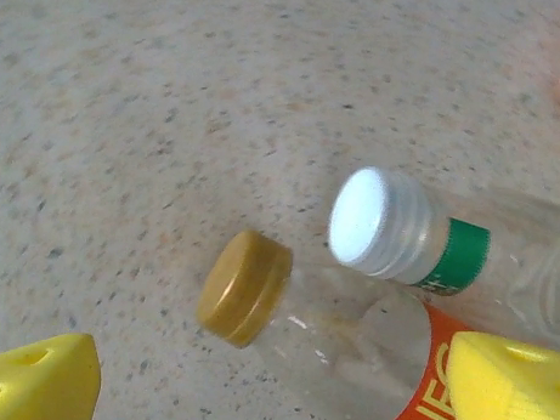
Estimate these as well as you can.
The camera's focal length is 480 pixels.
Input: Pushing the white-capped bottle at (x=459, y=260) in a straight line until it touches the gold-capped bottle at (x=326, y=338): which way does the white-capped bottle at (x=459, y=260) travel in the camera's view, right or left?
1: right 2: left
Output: 2
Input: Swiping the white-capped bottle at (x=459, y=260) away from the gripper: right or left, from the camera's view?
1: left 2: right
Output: 2
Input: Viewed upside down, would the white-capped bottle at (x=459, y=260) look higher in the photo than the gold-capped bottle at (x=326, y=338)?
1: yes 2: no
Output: 2
